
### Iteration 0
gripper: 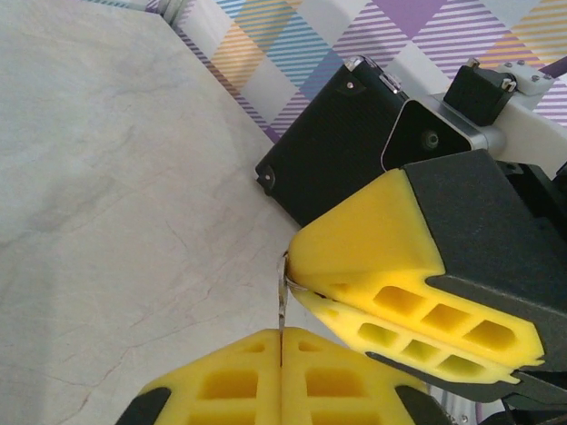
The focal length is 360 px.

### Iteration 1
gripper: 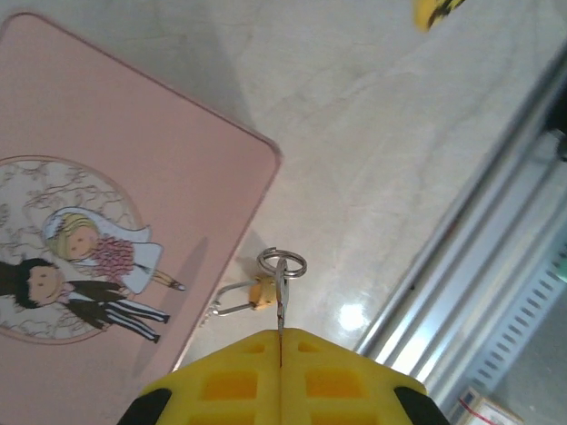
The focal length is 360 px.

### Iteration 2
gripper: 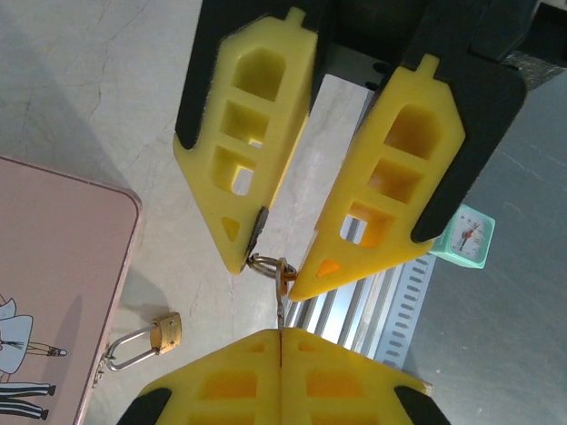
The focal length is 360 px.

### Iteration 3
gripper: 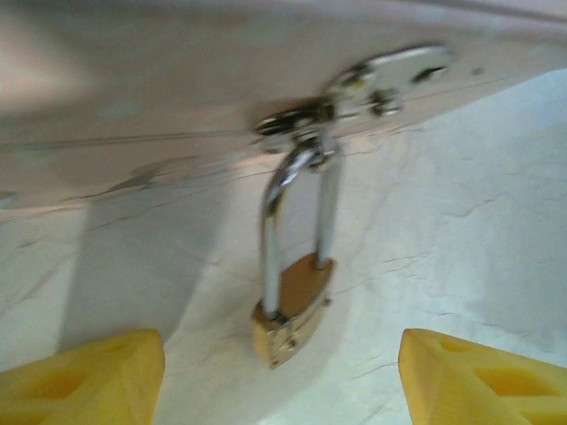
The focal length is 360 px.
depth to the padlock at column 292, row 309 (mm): 95
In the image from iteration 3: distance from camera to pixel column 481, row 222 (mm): 203
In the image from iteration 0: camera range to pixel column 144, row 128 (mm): 437
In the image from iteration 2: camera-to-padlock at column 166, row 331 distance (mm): 301
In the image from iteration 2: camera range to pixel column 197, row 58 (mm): 80
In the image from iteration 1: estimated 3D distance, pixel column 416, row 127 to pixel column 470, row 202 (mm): 90
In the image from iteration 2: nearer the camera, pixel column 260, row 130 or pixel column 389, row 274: pixel column 260, row 130
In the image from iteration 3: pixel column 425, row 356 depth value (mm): 75
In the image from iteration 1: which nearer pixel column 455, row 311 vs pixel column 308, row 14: pixel column 308, row 14
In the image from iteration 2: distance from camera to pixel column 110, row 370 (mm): 305
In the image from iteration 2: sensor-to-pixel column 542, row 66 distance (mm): 92
